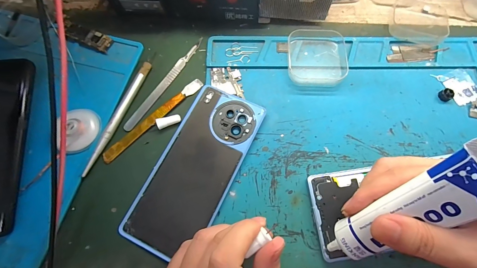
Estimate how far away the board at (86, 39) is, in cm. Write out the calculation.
Edge pixels: (64, 26), (112, 45)
Real size across the line of sight ≈ 5.7 cm
Size in the image = √((112 − 64)² + (45 − 26)²) = 52 px
Focal length ≈ 240 px
Distance = focal length × real size / size in the image = 240 × 5.7 / 52 = 26.3 cm
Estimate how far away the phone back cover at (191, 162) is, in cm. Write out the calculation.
Edge pixels: (240, 98), (149, 251)
Real size across the line of sight ≈ 17.1 cm
Size in the image = √((240 − 149)² + (251 − 98)²) = 178 px
Distance = focal length × real size / size in the image = 240 × 17.1 / 178 = 23.1 cm
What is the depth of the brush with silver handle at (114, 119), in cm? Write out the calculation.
Edge pixels: (148, 62), (82, 177)
Real size across the line of sight ≈ 13.4 cm
Size in the image = √((148 − 82)² + (177 − 62)²) = 133 px
Distance = focal length × real size / size in the image = 240 × 13.4 / 133 = 24.2 cm
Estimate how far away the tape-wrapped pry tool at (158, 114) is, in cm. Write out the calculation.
Edge pixels: (103, 160), (200, 81)
Real size across the line of sight ≈ 12.9 cm
Size in the image = √((200 − 103)² + (160 − 81)²) = 125 px
Distance = focal length × real size / size in the image = 240 × 12.9 / 125 = 24.8 cm
